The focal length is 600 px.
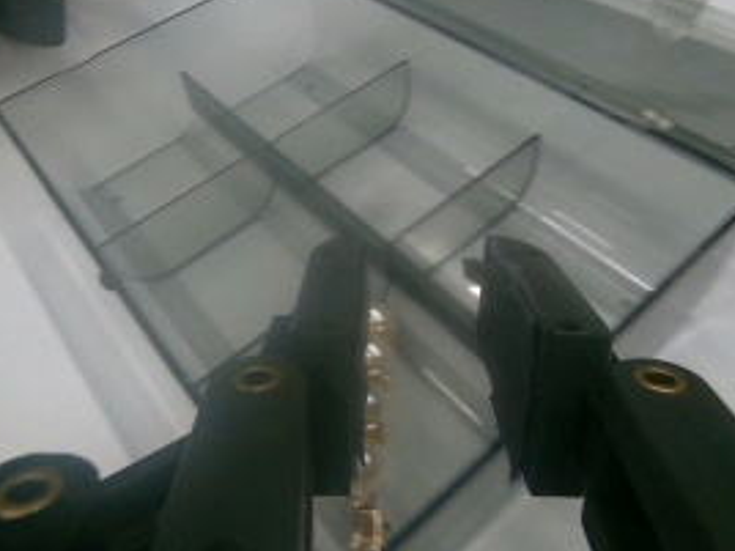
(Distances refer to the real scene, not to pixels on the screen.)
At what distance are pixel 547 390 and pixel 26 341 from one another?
175 millimetres

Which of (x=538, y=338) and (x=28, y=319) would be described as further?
(x=28, y=319)

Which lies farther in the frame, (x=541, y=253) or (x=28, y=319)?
(x=28, y=319)

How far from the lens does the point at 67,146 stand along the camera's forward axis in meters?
0.239

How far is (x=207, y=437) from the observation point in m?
0.063

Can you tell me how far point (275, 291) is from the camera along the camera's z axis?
0.181 metres

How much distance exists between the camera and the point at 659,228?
7.04 inches

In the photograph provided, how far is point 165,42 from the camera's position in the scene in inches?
8.36

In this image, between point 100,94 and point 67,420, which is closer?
point 67,420

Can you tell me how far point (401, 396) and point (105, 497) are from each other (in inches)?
3.96

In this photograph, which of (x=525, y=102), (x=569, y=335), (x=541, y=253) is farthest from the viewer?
(x=525, y=102)

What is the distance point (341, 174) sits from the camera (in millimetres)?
210

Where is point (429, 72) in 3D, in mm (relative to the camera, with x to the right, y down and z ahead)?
(25, -82, 240)

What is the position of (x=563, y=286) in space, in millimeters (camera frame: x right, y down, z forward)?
(28, 2, 85)

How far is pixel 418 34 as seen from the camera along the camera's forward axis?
0.194 m

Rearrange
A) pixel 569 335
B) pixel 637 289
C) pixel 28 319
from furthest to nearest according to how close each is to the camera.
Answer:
pixel 28 319 → pixel 637 289 → pixel 569 335

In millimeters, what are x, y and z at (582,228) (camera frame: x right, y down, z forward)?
(66, -14, 182)

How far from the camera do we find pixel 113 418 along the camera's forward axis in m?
0.167

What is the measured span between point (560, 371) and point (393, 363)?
0.091 metres

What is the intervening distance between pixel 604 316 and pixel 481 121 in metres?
0.092

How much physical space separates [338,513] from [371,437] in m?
0.022

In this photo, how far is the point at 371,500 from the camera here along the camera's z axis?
139 millimetres

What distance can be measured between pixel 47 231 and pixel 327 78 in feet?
0.404
